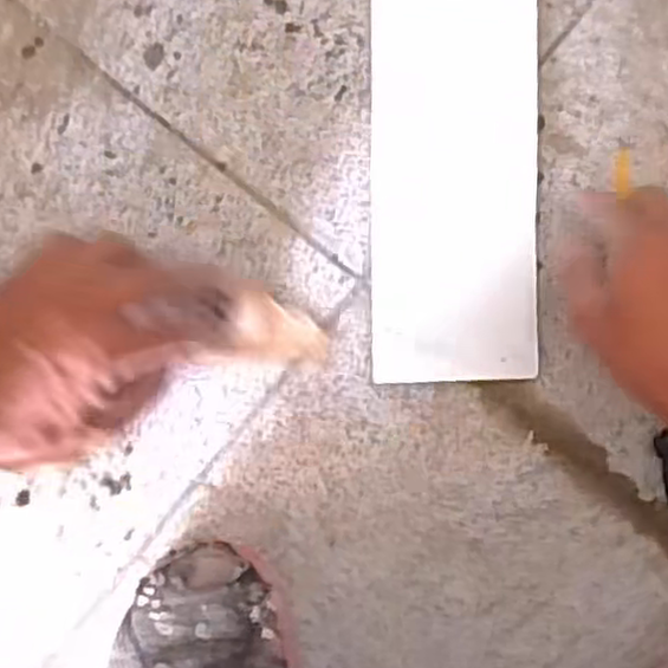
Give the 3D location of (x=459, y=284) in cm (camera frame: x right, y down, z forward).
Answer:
(7.9, -3.1, 51.1)

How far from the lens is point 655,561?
518 millimetres

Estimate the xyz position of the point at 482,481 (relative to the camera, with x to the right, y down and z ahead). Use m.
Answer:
(0.094, 0.090, 0.517)

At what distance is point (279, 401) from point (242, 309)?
61mm

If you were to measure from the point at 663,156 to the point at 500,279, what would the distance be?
13.7 centimetres

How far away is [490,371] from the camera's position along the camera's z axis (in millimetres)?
508

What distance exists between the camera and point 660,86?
510 millimetres

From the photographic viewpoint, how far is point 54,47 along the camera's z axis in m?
0.530

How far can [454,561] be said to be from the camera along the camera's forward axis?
0.516 m

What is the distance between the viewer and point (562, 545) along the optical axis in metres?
0.515

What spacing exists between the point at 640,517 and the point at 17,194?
42.9 cm

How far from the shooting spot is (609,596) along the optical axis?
1.684ft

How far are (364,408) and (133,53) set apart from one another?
0.259m

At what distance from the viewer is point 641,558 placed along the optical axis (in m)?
0.511

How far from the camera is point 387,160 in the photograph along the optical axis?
513 mm

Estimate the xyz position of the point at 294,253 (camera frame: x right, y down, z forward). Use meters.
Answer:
(-0.022, -0.051, 0.526)

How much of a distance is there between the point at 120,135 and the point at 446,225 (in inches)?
8.11

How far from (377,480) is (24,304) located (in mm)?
221
